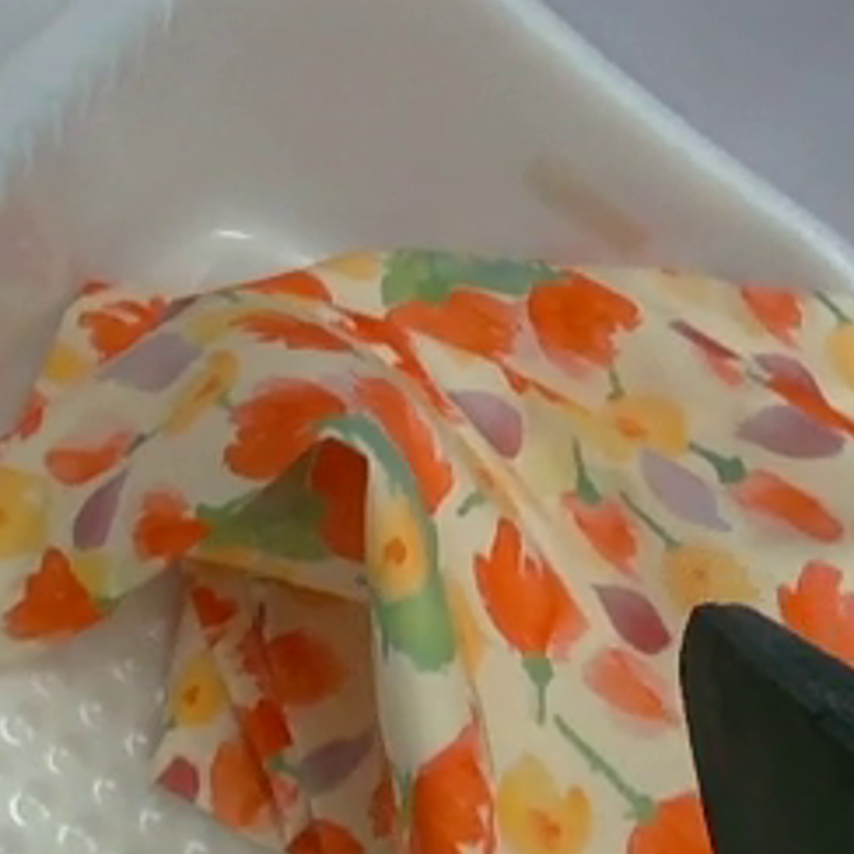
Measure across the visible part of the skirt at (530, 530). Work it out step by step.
True size ~ 22.4 cm
Edges: (279, 845), (730, 282)
Size in pixels = sqrt((730 - 279)**2 + (845 - 282)**2) = 721 px
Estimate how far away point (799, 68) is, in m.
0.529
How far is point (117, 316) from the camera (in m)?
0.459
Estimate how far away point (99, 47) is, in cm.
35.2
